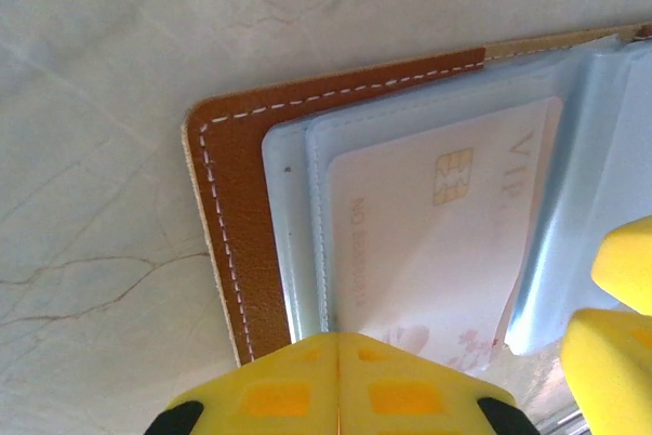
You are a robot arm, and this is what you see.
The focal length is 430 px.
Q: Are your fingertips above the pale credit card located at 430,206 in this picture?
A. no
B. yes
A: A. no
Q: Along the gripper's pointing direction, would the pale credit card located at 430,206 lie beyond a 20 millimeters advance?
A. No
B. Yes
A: A. No
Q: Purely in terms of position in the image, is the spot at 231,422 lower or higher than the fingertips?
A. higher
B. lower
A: B. lower
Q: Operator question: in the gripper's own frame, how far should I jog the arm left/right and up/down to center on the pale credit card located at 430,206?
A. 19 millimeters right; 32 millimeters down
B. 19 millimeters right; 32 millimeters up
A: B. 19 millimeters right; 32 millimeters up
